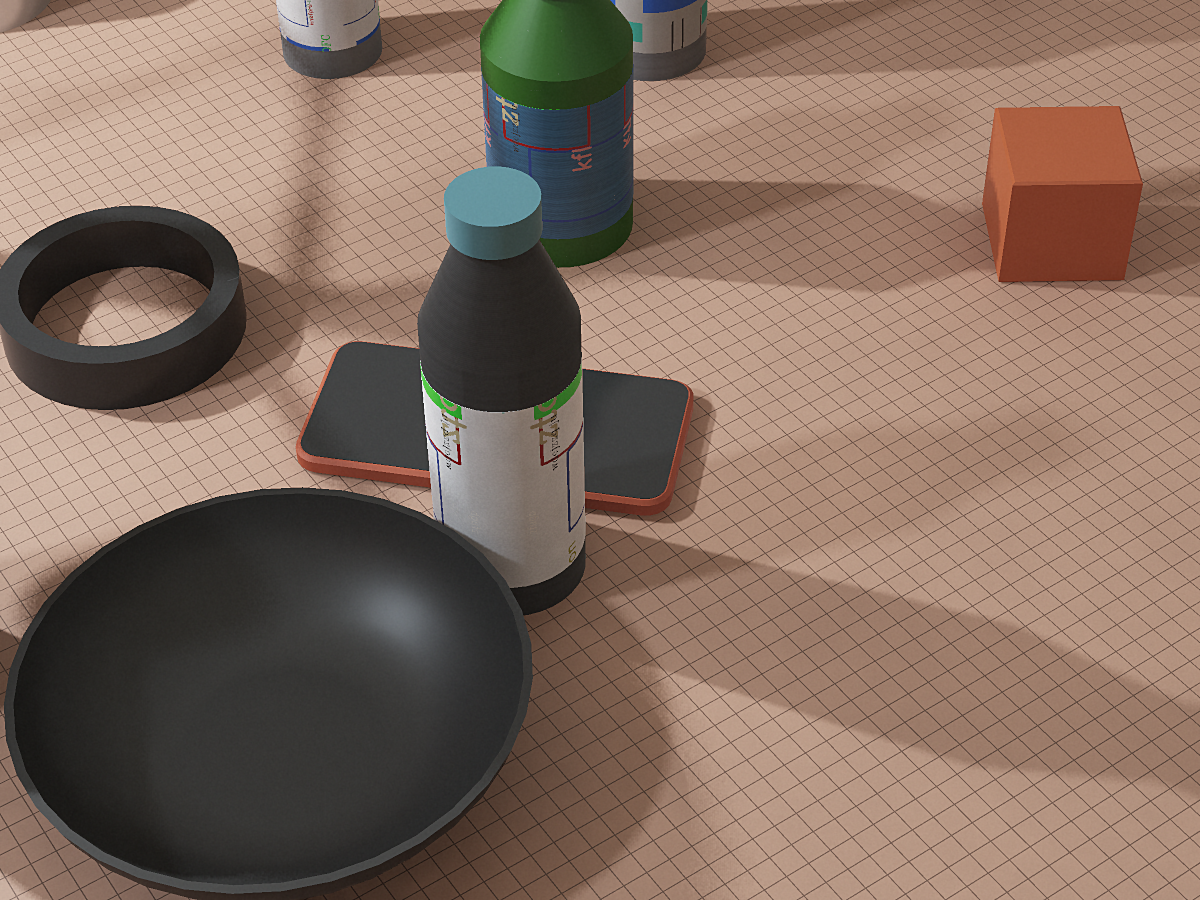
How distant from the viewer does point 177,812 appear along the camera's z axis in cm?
73.3

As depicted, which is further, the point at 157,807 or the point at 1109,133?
the point at 1109,133

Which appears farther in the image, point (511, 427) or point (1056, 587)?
point (1056, 587)

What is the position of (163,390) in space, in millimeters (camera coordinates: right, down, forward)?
(-167, -23, 875)

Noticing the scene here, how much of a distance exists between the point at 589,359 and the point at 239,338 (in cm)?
13.8

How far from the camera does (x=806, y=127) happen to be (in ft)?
3.283

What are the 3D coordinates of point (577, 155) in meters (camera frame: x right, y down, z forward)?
(-0.009, -0.115, 0.895)

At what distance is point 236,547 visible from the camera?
0.788 meters

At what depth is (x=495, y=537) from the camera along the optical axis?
2.526 feet

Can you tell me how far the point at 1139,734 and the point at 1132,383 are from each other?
0.174 m

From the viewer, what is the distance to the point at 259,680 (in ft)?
2.536

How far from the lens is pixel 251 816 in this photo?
732 mm

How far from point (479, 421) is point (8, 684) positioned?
17.1 cm

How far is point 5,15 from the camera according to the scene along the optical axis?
1.055 metres

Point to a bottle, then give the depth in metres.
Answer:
[505,389], 0.723 metres

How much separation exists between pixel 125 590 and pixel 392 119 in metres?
0.313

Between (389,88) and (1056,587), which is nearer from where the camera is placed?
(1056,587)

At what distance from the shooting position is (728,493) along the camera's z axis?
84.0 centimetres
